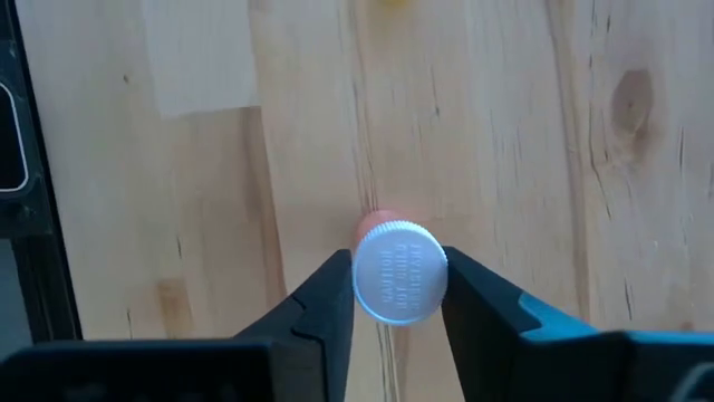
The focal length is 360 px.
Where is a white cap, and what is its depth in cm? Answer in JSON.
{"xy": [399, 266], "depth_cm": 9.4}
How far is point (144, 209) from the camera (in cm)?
15.6
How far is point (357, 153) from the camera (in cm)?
15.3
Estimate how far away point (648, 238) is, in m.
0.155
